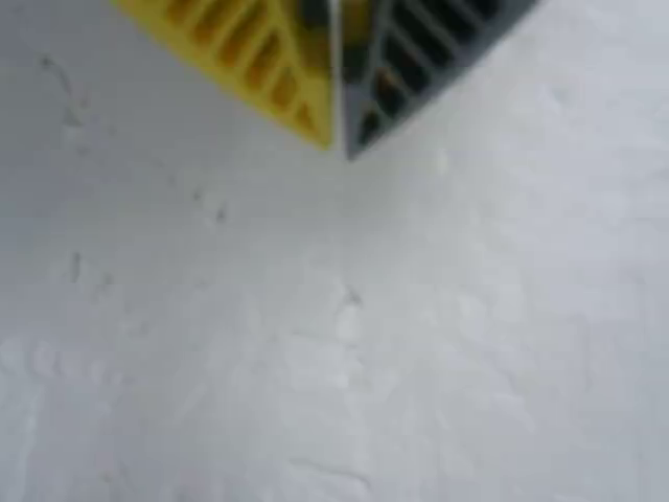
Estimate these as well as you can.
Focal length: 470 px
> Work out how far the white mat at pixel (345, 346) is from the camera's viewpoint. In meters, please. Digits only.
0.152
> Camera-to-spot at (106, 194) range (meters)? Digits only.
0.160
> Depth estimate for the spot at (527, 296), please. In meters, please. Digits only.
0.156
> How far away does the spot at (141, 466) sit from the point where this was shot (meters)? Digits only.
0.145
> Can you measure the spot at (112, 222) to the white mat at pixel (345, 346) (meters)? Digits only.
0.087
